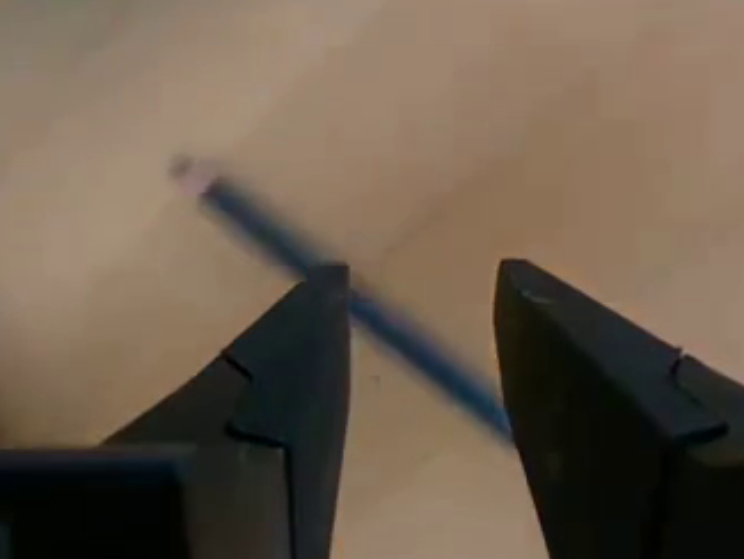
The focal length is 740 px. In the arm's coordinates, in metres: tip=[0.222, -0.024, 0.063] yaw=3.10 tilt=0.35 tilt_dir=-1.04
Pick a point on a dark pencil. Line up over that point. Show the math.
Dark pencil: pixel (264, 237)
Going straight down, the gripper lands at: (451, 233)
Gap right in the picture: about -0.048 m
Gap up in the picture: about -0.002 m
Picture right, in the arm's axes = (cos(yaw), sin(yaw)) = (cos(3.10), sin(3.10)) = (-0.999, 0.042)
Picture up, in the arm's axes = (-sin(yaw), cos(yaw)) = (-0.042, -0.999)
Move = gap right * picture right + gap up * picture up = -0.048 * (-0.999, 0.042) + (-0.002) * (-0.042, -0.999) = (0.048, 0.000) m
Goal = tip + move = (0.222, -0.024) + (0.048, 0.000) = (0.270, -0.024) m
Length of the move = sqrt(0.048^2 + 0.000^2) = 0.048 m
Lined up already (within 0.02 m)? 0.048 >= 0.02, so no
